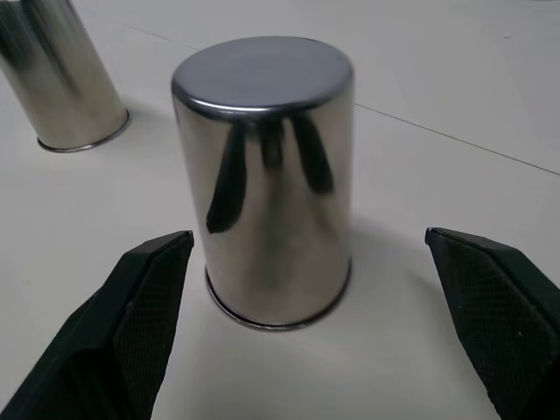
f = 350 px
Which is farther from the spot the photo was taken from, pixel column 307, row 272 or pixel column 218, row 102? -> Pixel column 307, row 272
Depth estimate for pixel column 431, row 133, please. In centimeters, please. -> 20 cm
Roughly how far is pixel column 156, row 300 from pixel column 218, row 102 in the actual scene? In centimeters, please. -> 5 cm
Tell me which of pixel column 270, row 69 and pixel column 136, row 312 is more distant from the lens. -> Pixel column 270, row 69
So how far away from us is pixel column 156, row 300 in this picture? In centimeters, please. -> 7 cm
